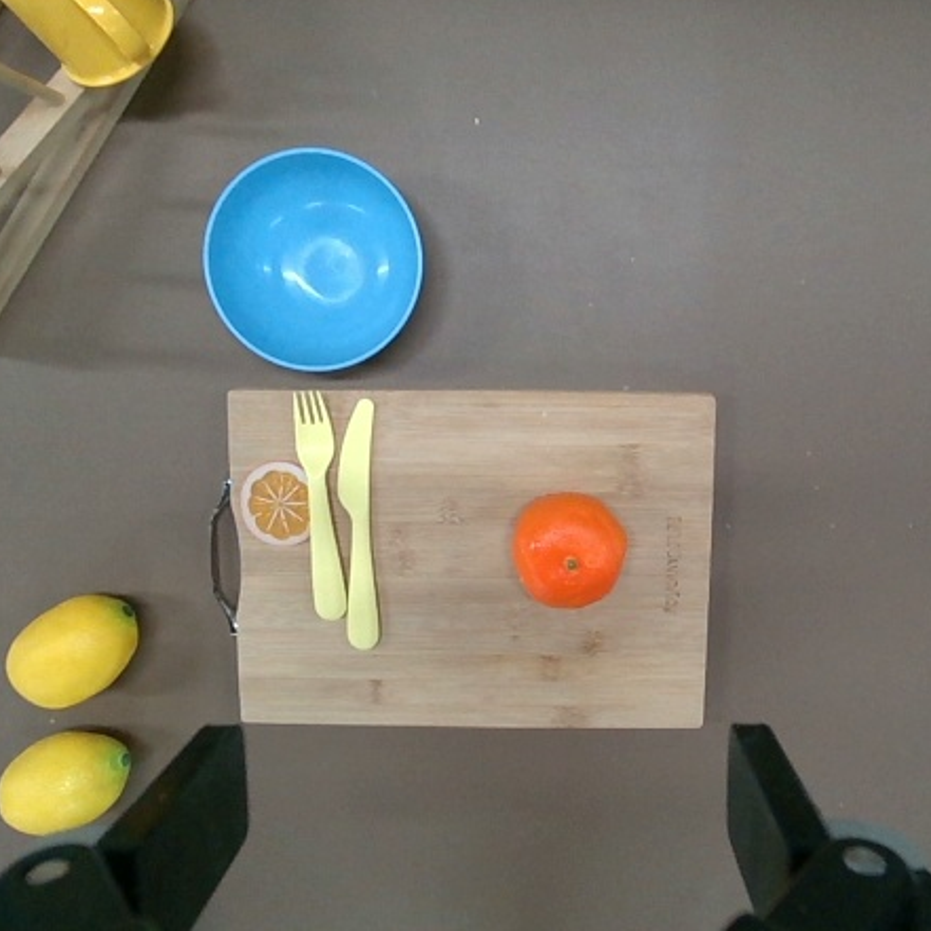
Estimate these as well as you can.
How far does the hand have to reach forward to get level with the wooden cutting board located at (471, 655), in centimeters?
around 39.7 cm
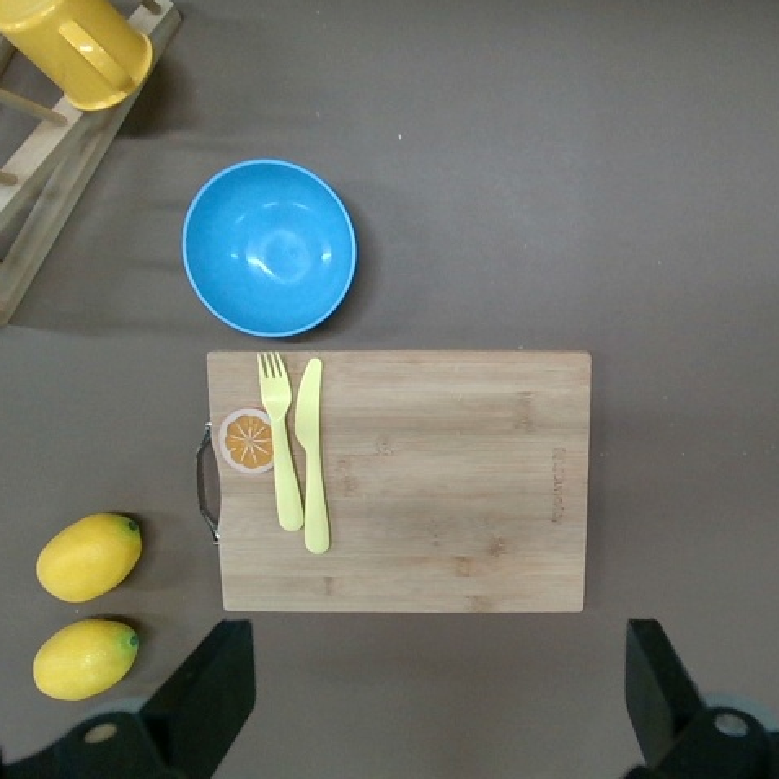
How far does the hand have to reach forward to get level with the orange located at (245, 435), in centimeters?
around 38.0 cm
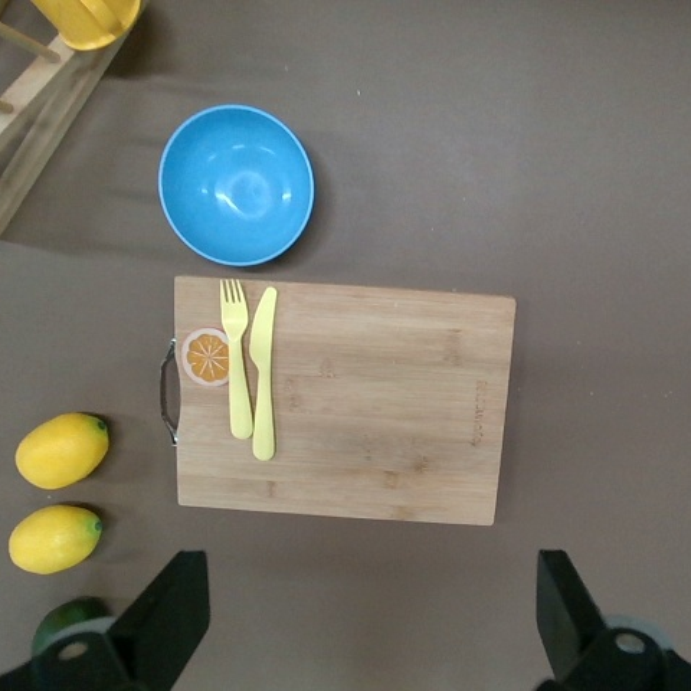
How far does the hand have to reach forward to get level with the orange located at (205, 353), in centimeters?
around 38.0 cm
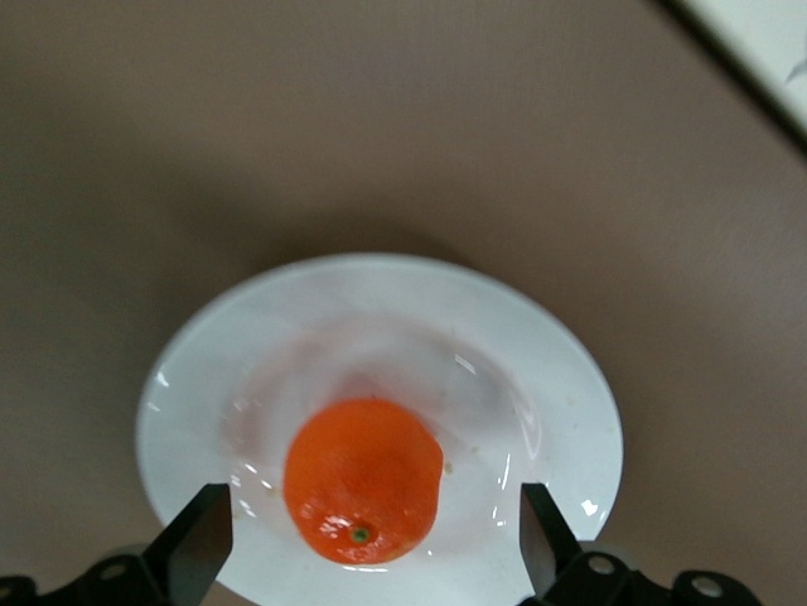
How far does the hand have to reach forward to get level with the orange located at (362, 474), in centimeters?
around 2.2 cm
